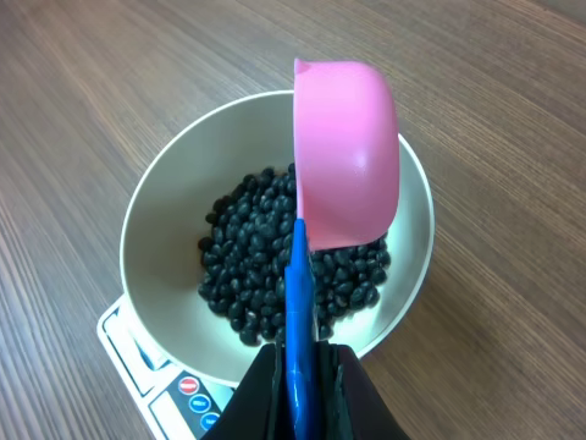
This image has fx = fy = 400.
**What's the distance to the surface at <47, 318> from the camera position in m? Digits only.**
0.333

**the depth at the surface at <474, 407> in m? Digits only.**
0.239

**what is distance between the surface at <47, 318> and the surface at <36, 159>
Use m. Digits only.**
0.174

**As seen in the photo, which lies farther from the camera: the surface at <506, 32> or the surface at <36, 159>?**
surface at <36, 159>

